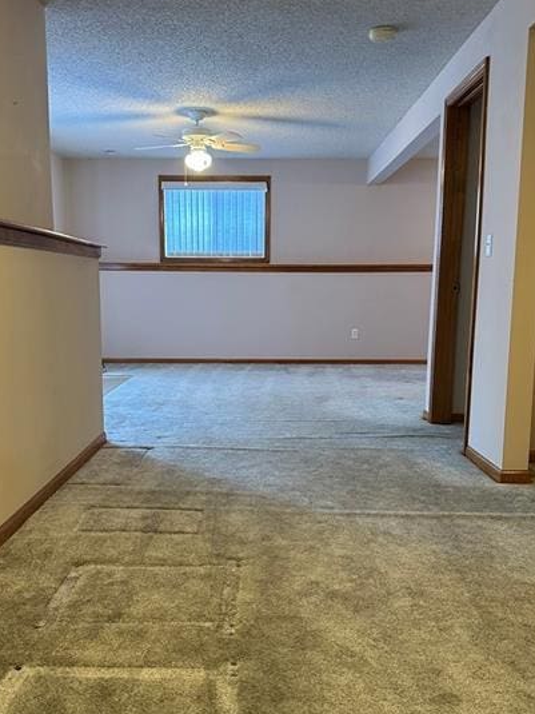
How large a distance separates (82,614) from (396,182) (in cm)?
683

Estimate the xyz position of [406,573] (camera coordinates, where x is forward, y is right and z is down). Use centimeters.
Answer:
(215, 46, 72)

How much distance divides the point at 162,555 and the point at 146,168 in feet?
20.6

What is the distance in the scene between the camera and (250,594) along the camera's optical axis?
198cm

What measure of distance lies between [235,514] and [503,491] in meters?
1.28

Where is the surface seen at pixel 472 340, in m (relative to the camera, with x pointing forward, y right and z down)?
(3.74, 1.15, -0.08)

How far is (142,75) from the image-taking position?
4.54 metres

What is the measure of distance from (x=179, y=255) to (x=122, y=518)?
556 cm

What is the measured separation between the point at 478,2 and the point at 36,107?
2.23m

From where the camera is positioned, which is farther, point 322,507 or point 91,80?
point 91,80

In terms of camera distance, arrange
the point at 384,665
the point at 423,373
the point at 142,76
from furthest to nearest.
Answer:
1. the point at 423,373
2. the point at 142,76
3. the point at 384,665

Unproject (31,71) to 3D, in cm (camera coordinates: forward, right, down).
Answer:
(324, -114, -136)

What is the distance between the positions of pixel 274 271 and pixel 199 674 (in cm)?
644

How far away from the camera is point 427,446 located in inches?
153

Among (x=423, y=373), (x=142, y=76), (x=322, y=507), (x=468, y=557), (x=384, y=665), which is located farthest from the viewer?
(x=423, y=373)

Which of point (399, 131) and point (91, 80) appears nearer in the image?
point (91, 80)

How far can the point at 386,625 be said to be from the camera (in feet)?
5.96

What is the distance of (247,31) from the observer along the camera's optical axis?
377 centimetres

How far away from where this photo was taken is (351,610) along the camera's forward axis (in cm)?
189

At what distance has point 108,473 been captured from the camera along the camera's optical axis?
10.6 ft

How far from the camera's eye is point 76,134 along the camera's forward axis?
6.33 m

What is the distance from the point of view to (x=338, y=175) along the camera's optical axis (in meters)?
7.77

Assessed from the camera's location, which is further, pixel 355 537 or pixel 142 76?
pixel 142 76
